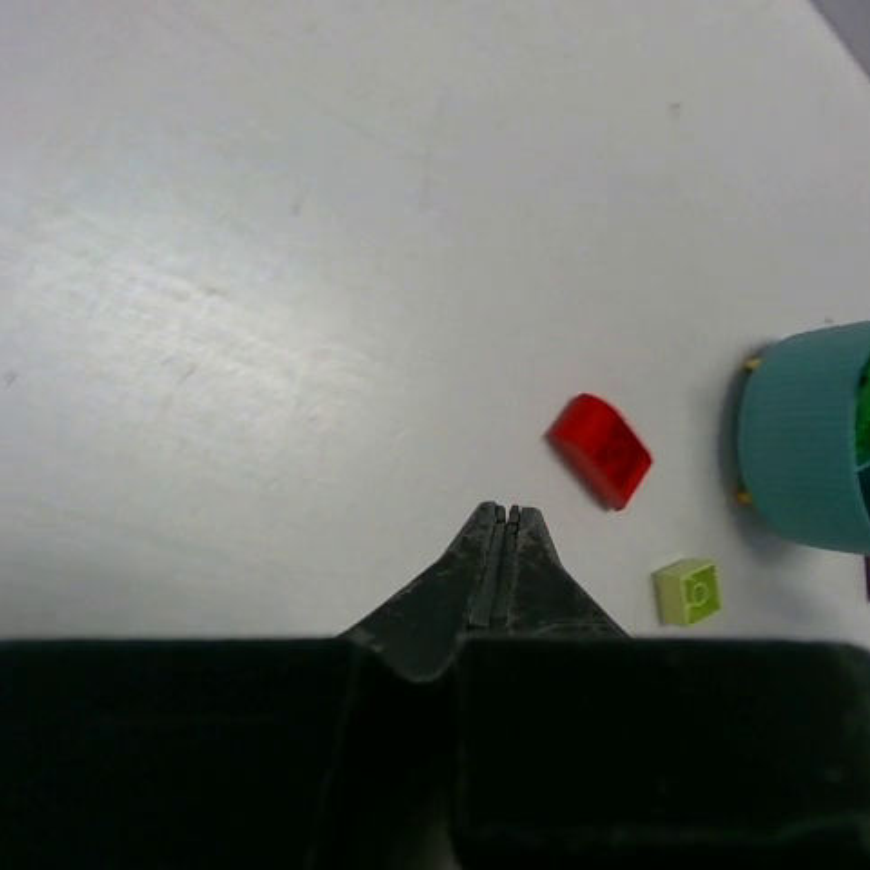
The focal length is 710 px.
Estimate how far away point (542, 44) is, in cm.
38.1
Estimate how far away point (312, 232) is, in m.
0.306
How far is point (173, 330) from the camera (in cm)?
27.3
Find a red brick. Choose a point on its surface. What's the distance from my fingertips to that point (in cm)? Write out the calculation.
Where the fingertips would meet: pixel (509, 522), depth ≈ 14.9 cm
Red brick: pixel (602, 448), depth ≈ 37.7 cm
Ahead = object depth - fingertip depth = 37.7 - 14.9 = 22.8 cm
Right of the fingertips ≈ 4.1 cm
Down from the fingertips ≈ -1.3 cm
Straight-line distance = √(ahead² + right² + down²) = √(22.8² + 4.1² + (-1.3)²) = 23.2 cm
